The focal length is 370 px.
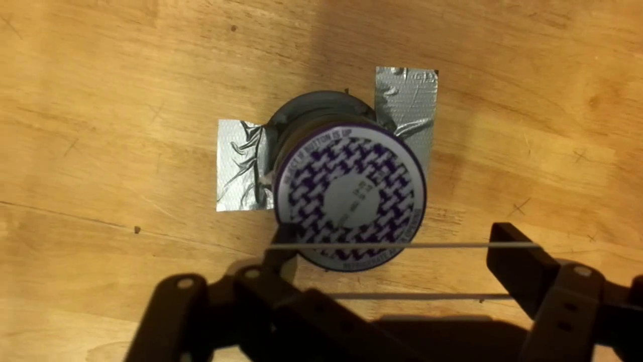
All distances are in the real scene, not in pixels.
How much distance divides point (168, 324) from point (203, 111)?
0.214 m

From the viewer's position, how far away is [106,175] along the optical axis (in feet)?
0.921

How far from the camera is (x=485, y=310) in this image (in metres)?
0.328

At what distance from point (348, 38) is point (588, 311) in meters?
0.235

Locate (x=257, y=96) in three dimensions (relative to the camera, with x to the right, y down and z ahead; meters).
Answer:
(-0.049, -0.065, 0.276)

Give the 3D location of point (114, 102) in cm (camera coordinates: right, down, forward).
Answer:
(-15.3, -5.9, 27.0)

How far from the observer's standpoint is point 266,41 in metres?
0.269

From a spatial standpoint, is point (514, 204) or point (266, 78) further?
point (514, 204)

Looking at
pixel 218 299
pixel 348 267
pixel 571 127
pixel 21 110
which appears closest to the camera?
pixel 218 299

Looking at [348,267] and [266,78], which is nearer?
[348,267]

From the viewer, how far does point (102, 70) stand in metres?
0.265

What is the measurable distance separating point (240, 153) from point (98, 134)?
0.105 m

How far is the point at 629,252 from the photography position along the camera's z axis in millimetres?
324

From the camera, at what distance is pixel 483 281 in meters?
0.320

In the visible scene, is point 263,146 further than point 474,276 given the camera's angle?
No

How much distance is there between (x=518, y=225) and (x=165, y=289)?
296 millimetres

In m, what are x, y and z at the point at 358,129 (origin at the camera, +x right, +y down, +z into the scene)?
(0.015, -0.022, 0.152)

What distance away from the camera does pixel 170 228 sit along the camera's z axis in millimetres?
293

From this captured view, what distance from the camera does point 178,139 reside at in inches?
10.98

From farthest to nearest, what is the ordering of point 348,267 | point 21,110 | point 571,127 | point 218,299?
point 571,127
point 21,110
point 348,267
point 218,299

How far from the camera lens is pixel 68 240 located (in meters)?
0.289

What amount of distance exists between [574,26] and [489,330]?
29.0cm

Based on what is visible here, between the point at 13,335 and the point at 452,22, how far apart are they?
16.91 inches
